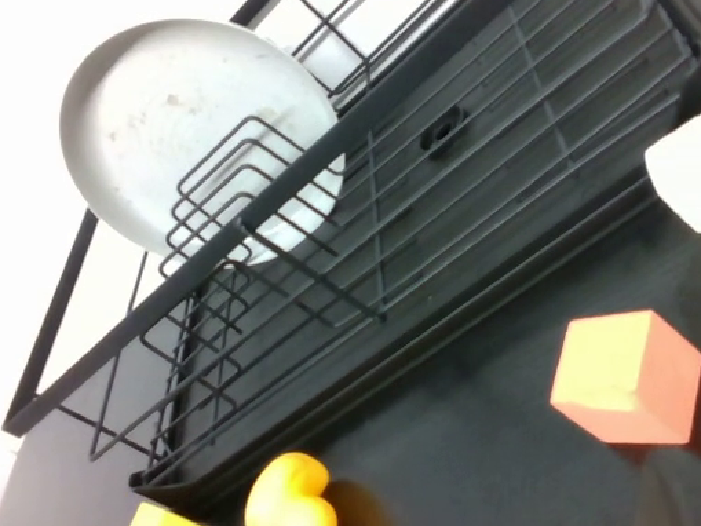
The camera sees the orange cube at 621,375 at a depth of 12.2 inches.
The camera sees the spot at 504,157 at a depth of 19.8 inches.
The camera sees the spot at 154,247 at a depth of 23.7 inches.
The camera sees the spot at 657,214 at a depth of 15.5 inches.
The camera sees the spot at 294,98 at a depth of 22.3 inches.
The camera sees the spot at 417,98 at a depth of 25.4 inches.
